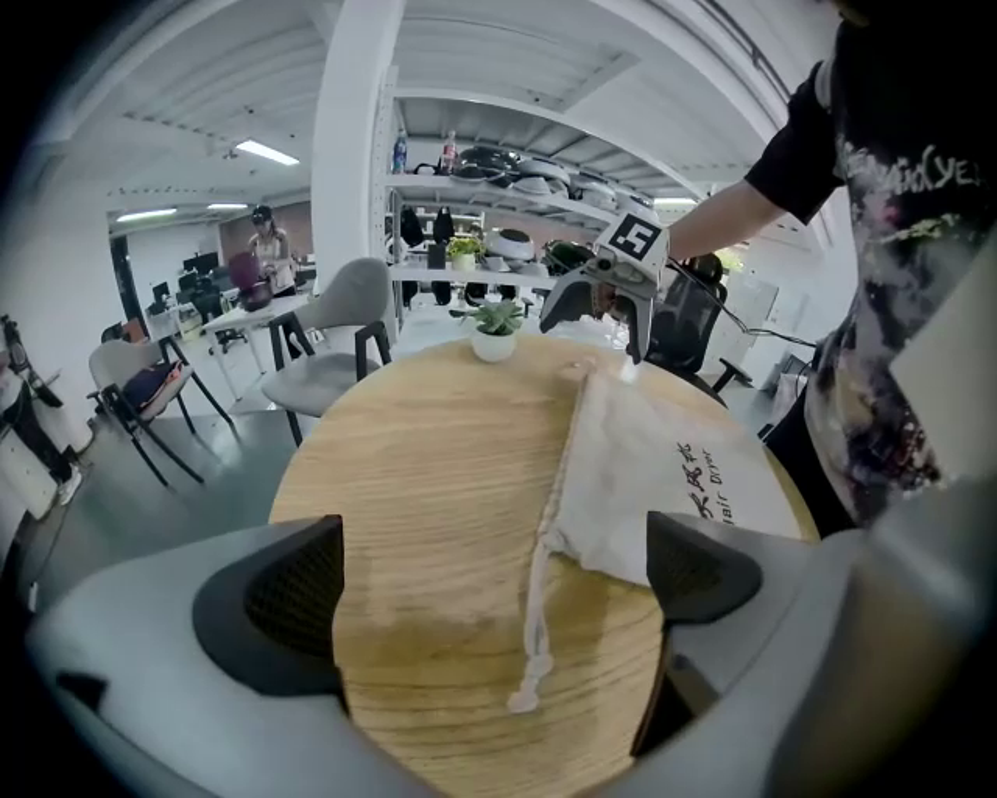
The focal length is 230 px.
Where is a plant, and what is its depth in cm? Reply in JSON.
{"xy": [496, 320], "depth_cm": 28.4}
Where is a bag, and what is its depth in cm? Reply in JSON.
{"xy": [634, 455], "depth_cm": 20.3}
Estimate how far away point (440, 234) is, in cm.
133.1
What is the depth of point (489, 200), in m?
1.127
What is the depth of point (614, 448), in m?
0.208
